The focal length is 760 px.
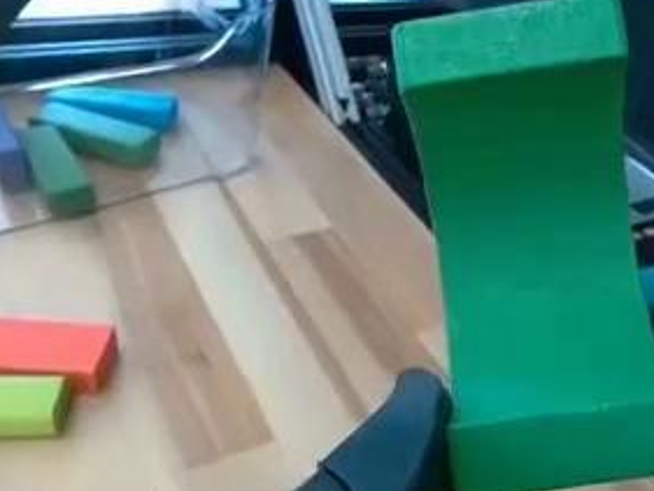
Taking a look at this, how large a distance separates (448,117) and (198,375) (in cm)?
28.0

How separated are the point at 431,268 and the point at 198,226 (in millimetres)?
133

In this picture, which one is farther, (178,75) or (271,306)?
(178,75)

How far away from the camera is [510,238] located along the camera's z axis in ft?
0.324

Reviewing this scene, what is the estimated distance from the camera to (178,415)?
0.336m

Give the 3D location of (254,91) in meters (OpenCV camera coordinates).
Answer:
(-0.041, -0.092, 0.477)

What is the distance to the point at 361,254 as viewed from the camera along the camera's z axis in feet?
1.427

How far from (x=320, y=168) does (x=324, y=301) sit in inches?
5.26

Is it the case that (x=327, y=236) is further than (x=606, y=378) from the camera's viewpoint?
Yes

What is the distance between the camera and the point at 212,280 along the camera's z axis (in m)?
0.411

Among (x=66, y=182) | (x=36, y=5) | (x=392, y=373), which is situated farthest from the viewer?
(x=36, y=5)

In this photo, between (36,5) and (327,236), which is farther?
(36,5)

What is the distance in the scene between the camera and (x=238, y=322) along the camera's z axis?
38.6 centimetres

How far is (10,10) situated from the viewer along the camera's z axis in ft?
1.792

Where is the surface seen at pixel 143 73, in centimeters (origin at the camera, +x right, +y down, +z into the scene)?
(-9.4, -9.0, 42.9)

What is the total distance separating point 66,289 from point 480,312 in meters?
0.336

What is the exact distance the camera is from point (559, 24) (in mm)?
92

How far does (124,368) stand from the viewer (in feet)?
1.174

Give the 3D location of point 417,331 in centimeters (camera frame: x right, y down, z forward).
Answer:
(4.6, 4.4, 38.3)

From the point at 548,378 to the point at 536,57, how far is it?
0.040 m

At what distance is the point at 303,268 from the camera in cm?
42.3

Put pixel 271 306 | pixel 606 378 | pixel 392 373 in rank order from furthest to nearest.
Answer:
1. pixel 271 306
2. pixel 392 373
3. pixel 606 378

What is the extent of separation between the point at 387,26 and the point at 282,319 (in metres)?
0.370
